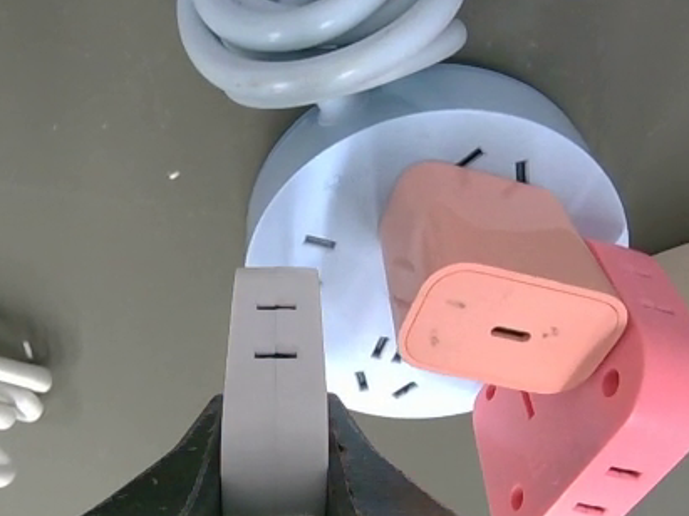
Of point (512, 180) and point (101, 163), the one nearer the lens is point (512, 180).
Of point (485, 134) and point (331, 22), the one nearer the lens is point (331, 22).
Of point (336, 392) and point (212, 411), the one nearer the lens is point (212, 411).
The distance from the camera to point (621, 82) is 180 mm.
